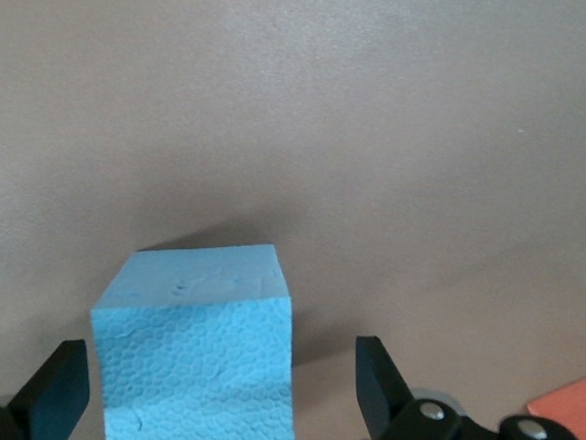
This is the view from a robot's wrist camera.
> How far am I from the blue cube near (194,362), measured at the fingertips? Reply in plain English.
From the end effector fingertips to the blue cube near (194,362) it is 2.8 centimetres.
